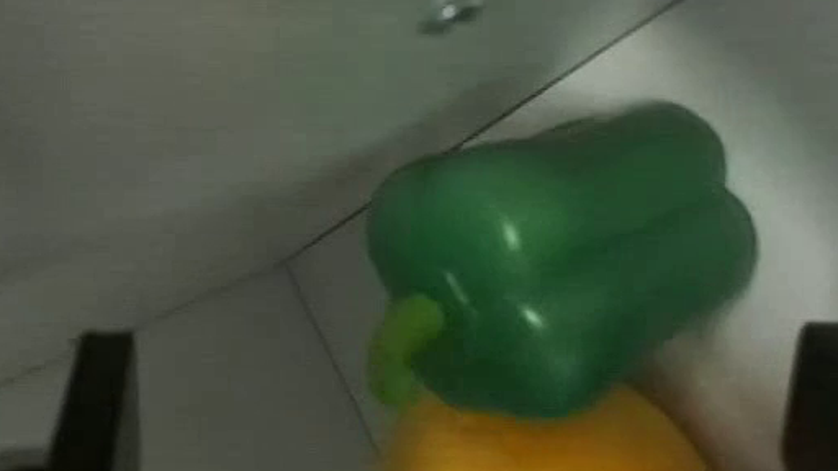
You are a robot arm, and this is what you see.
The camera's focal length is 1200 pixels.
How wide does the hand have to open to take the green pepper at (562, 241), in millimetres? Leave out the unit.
41

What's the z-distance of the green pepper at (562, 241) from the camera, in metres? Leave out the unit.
0.177

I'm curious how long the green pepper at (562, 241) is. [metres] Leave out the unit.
0.063

